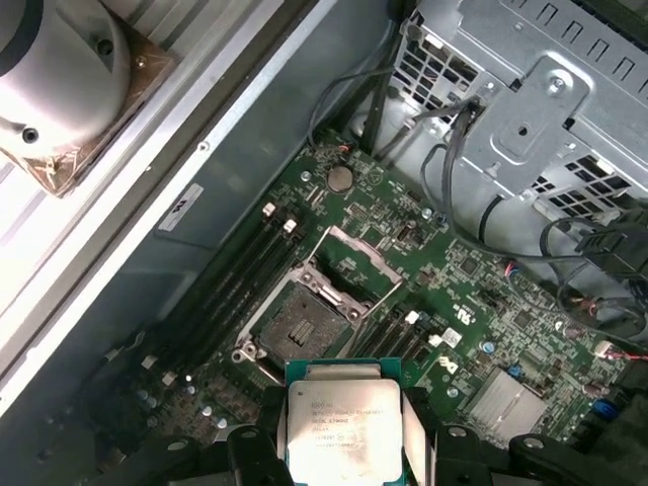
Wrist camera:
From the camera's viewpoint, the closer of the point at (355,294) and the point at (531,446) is the point at (531,446).
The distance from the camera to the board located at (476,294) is 31.5 centimetres.
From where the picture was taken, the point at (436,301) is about 31.6 centimetres away.
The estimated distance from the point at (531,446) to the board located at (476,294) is 22.3 centimetres.
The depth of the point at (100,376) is 27.6 centimetres.
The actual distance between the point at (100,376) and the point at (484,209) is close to 31.7 centimetres.
